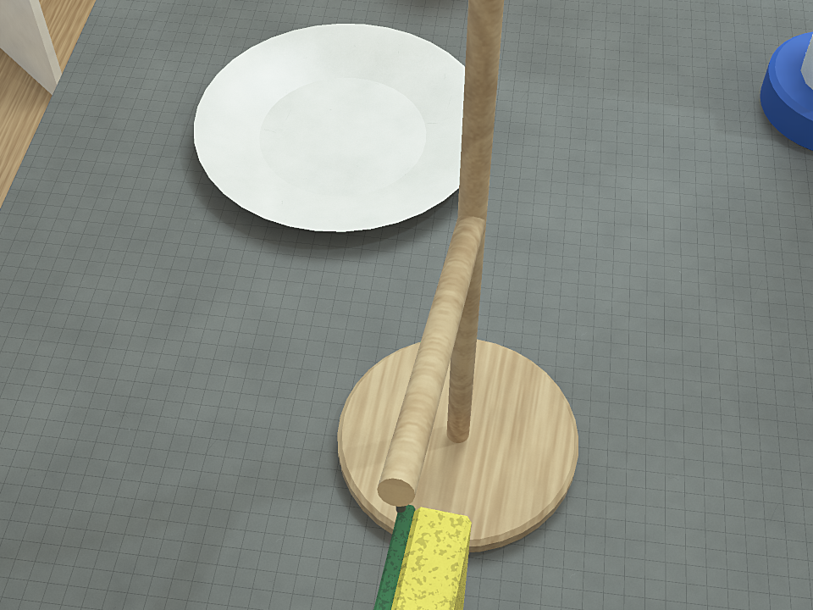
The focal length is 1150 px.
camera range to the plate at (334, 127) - 896 mm
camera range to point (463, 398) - 674 mm
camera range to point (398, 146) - 883 mm
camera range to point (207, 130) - 875 mm
